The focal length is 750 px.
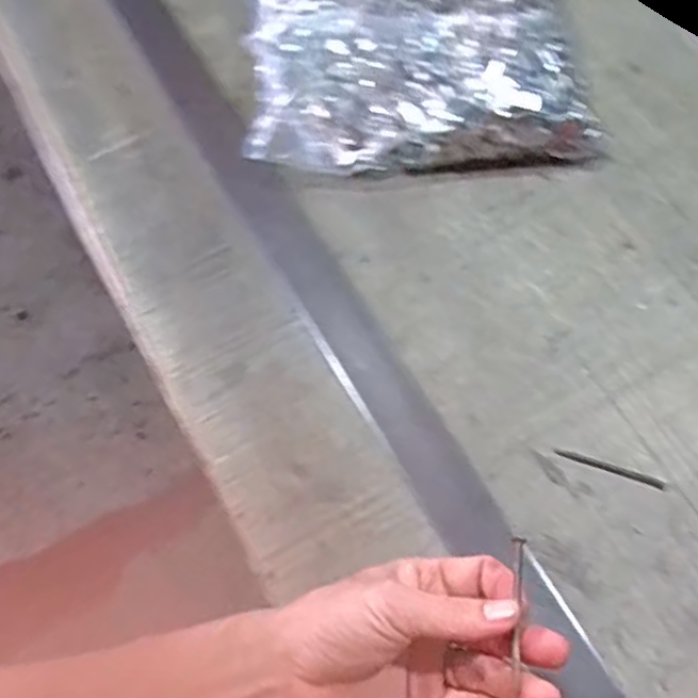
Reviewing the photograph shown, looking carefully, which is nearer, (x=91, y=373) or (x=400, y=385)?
(x=400, y=385)

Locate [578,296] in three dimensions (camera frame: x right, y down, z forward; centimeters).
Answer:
(18.1, -4.1, 58.6)

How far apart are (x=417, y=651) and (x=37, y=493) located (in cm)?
123.6

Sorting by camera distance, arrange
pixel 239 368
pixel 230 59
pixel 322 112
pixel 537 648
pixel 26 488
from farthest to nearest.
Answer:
pixel 26 488, pixel 230 59, pixel 322 112, pixel 239 368, pixel 537 648

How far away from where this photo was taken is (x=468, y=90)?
24.50 inches

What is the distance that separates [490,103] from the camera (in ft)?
2.011

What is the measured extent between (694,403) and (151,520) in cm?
110.9

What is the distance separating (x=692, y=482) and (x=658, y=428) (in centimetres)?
4.4

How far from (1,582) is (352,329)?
1.120m

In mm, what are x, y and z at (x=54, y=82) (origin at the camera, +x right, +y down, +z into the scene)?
(-271, -245, 731)

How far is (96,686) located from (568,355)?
1.268ft

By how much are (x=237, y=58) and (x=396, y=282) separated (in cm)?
29.6

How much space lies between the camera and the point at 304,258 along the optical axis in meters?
0.624

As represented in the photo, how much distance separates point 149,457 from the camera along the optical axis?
1.438 metres

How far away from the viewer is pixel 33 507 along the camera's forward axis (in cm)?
143.5

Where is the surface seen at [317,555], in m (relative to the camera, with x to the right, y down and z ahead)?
(-0.022, 0.143, 0.517)

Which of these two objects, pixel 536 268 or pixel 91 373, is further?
pixel 91 373

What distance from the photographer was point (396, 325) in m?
0.593

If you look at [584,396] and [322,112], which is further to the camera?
[322,112]

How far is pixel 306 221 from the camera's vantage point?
0.641m

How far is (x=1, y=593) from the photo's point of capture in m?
1.392

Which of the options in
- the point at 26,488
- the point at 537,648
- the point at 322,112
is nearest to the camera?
the point at 537,648

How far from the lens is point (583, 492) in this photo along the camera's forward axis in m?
0.516
